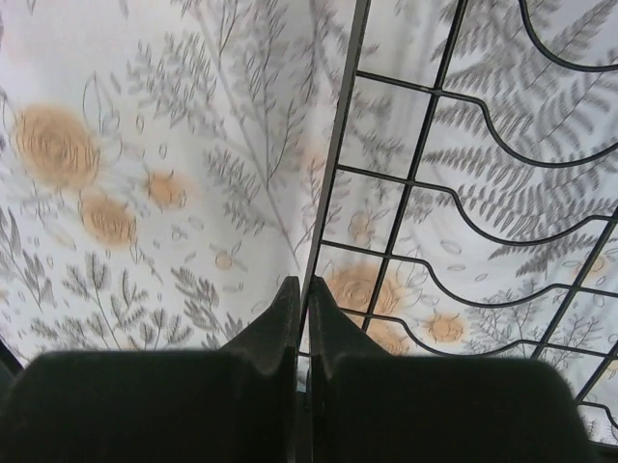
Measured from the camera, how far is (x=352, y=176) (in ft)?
0.592

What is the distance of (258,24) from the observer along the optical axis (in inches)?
6.02

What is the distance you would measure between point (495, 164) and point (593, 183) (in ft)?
0.156

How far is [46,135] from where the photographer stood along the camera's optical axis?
0.591 feet

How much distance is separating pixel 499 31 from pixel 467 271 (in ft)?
0.373

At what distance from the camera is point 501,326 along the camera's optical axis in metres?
0.217

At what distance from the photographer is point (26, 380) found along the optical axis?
0.033m

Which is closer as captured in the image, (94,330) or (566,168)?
(566,168)

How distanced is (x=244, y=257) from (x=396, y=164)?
9.2 centimetres

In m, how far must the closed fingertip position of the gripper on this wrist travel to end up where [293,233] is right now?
0.052

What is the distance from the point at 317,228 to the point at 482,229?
8.3 centimetres

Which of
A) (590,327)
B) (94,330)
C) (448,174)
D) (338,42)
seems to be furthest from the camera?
(94,330)

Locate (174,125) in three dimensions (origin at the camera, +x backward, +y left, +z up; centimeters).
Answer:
(-17.4, 6.2, 5.1)

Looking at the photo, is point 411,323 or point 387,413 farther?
point 411,323

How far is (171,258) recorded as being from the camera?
20.9 cm

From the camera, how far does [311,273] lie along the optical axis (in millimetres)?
204

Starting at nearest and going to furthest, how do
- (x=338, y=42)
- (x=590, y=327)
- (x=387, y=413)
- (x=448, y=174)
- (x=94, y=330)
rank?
(x=387, y=413), (x=338, y=42), (x=448, y=174), (x=590, y=327), (x=94, y=330)

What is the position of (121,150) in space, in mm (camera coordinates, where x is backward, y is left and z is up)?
(-181, 91, 41)

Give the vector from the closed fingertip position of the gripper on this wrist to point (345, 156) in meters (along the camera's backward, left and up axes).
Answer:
(-0.027, -0.018, 0.056)

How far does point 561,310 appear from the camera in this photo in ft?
0.687

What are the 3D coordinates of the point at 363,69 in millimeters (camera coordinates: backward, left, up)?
(-158, -23, 70)

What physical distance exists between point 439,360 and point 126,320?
238 mm

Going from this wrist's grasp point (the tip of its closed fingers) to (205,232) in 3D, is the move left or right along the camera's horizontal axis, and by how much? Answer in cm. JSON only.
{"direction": "left", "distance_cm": 5.3}

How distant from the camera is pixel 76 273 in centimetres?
21.8

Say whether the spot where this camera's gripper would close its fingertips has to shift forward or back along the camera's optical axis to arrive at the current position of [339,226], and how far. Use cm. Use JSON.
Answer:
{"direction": "forward", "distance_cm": 4.4}

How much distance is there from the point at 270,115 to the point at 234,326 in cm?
12.7

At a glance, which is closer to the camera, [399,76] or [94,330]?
[399,76]
